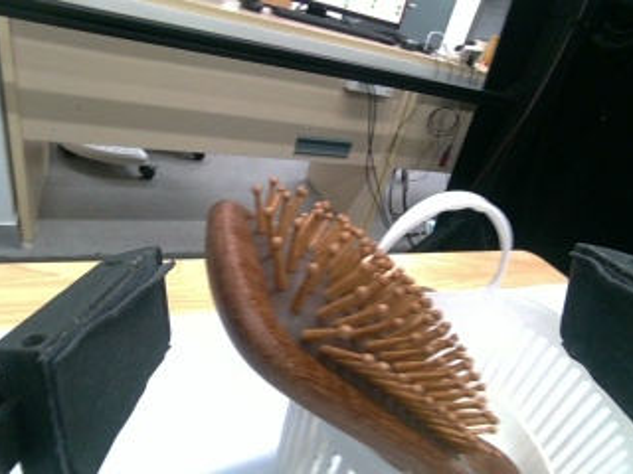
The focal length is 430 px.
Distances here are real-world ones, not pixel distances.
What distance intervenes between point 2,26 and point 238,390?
1.139 m

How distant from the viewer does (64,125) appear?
3.824ft

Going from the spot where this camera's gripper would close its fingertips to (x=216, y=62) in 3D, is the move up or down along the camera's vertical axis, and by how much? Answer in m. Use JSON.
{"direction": "up", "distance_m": 0.496}

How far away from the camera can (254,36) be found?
1160mm

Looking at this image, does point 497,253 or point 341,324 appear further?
point 497,253

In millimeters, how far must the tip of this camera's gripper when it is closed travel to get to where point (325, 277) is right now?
18

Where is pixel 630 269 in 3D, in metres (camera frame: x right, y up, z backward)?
(0.059, -0.006, -0.080)

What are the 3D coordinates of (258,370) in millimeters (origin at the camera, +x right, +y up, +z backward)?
(-13, -30, -95)

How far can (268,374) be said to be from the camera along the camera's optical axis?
9.5 cm

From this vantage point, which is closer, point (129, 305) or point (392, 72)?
point (129, 305)

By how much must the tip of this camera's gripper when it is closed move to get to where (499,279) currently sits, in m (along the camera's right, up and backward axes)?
(0.091, -0.016, -0.124)

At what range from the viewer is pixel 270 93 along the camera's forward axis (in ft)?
4.284

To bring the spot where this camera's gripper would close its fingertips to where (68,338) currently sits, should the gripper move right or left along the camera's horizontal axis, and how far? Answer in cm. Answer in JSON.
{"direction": "left", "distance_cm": 4.5}

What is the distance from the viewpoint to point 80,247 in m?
1.304

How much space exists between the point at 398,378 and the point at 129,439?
0.596ft

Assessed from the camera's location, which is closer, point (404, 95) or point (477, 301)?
point (477, 301)

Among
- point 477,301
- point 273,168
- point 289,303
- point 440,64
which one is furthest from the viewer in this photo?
point 273,168

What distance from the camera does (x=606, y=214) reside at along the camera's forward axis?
125.8 centimetres

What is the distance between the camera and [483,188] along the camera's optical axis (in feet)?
4.531

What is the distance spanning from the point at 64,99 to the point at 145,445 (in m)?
1.168

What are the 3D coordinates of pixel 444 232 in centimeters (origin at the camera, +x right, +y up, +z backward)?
(43.4, 1.7, -145.7)

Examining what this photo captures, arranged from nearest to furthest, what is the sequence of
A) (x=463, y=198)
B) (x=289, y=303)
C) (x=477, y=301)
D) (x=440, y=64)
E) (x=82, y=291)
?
(x=82, y=291), (x=289, y=303), (x=463, y=198), (x=477, y=301), (x=440, y=64)

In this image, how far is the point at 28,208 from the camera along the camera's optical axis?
122.9 centimetres

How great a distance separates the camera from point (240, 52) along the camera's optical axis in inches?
35.35

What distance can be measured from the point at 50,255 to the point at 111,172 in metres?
0.586

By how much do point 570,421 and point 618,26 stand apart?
1.353 m

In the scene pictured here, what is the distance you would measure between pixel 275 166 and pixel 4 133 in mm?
1247
